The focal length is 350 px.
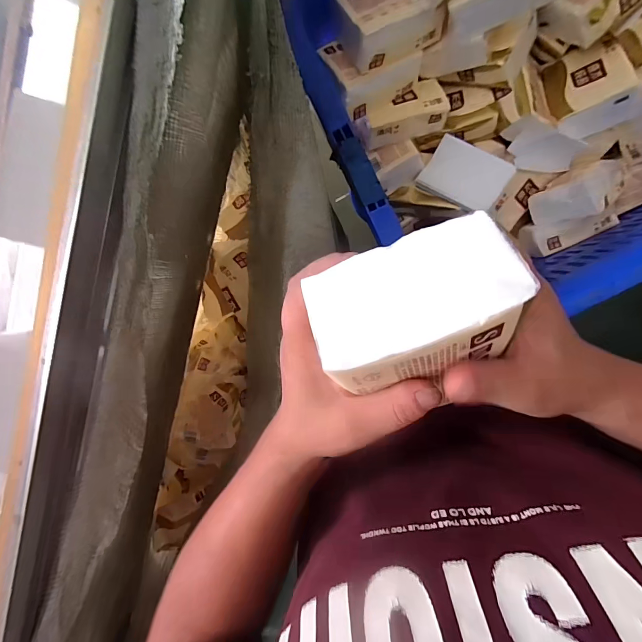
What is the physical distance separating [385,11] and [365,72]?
0.209 ft

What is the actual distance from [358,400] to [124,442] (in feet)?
0.771

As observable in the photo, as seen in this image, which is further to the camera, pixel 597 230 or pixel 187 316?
pixel 597 230

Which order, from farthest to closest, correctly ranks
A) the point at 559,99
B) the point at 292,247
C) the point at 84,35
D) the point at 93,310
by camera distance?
1. the point at 559,99
2. the point at 292,247
3. the point at 93,310
4. the point at 84,35

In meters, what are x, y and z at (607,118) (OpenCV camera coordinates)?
(0.400, -0.282, 0.495)

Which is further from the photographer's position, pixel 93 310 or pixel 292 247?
pixel 292 247

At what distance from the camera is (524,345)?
17.1cm

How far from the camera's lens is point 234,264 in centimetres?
44.7

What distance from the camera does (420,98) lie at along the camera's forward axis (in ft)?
1.665

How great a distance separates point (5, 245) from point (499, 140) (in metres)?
0.642

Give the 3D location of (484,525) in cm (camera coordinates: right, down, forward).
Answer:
(8.1, 10.2, 17.6)

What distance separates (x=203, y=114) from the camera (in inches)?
11.69

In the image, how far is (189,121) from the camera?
0.956 feet

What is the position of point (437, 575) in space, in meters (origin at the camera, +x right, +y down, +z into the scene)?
(0.052, 0.113, 0.158)

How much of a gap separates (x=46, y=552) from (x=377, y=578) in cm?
30.6

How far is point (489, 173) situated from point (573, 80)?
0.542 ft

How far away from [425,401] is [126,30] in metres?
0.310

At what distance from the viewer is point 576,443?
0.213m

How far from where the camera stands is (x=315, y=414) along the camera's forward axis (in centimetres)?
18.5

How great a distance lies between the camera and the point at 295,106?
1.087ft

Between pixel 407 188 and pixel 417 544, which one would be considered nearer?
pixel 417 544

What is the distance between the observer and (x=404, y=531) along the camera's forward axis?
183mm

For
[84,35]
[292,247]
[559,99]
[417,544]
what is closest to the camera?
[417,544]
